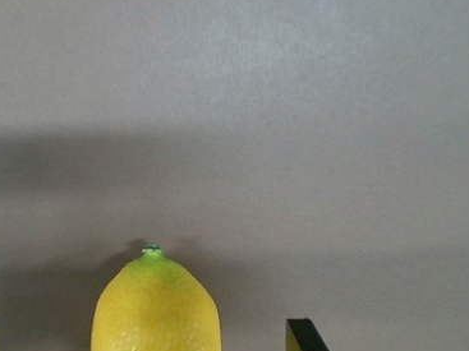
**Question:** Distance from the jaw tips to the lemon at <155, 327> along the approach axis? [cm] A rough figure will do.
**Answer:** 4 cm

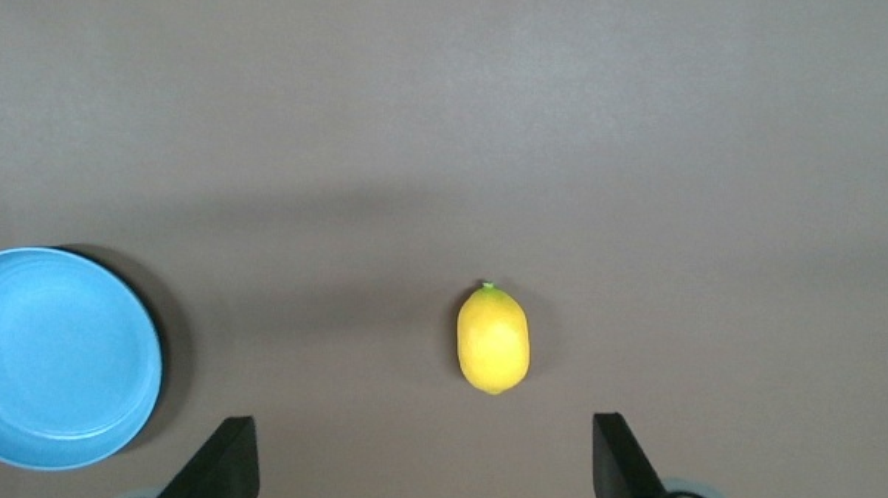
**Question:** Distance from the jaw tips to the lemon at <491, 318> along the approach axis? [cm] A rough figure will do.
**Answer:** 29 cm

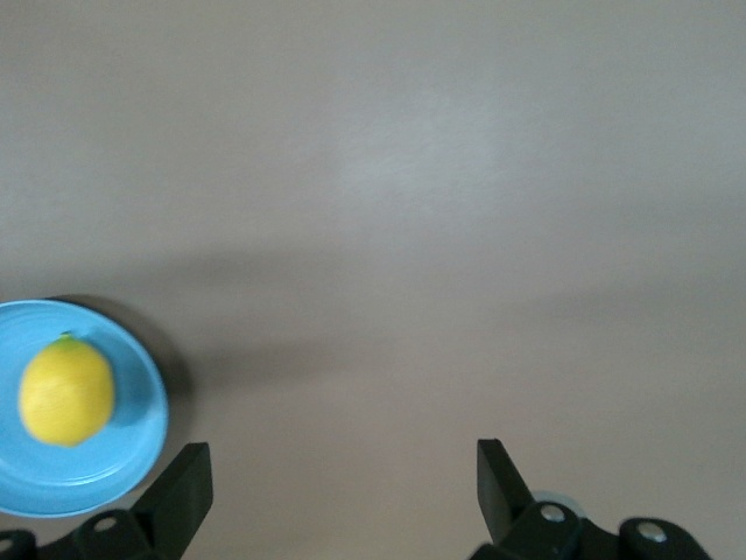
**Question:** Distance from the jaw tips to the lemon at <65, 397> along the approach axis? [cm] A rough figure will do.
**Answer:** 18 cm

